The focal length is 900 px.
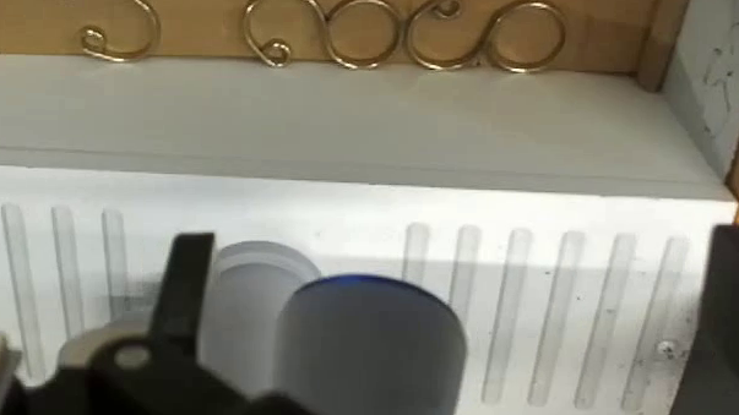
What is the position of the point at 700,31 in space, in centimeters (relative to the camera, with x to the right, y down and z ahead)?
(13.1, -7.1, 36.4)

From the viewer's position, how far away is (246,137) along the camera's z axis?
356 mm

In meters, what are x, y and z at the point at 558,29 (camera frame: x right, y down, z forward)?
(0.083, -0.079, 0.401)

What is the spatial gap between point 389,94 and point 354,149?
51 millimetres

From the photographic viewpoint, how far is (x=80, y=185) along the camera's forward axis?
0.33 metres

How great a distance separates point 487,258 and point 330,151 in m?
0.07

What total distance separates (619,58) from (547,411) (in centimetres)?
15.9

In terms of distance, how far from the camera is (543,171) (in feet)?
1.12

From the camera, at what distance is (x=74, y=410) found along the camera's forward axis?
0.11 m

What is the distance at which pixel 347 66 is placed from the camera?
16.24 inches

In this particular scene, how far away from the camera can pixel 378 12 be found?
0.40 meters

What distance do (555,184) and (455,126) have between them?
2.15 inches

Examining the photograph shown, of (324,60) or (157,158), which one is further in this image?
(324,60)

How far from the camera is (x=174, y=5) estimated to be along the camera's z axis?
1.299 ft

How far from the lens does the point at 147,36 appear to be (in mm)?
405

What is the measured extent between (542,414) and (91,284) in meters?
0.19

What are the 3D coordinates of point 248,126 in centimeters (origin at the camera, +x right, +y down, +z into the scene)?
(-5.0, -3.3, 36.4)

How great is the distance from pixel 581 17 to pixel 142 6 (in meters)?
0.19

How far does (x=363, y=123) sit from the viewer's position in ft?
1.21

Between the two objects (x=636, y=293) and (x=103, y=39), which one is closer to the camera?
(x=636, y=293)

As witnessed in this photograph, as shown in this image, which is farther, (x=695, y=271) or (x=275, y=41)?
(x=275, y=41)
